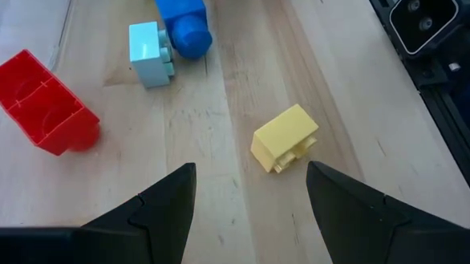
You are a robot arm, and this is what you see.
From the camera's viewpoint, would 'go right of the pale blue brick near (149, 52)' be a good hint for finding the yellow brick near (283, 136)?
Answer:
yes
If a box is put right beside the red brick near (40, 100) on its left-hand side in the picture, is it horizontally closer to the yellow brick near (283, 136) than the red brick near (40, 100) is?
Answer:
no
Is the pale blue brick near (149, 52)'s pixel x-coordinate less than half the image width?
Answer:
yes
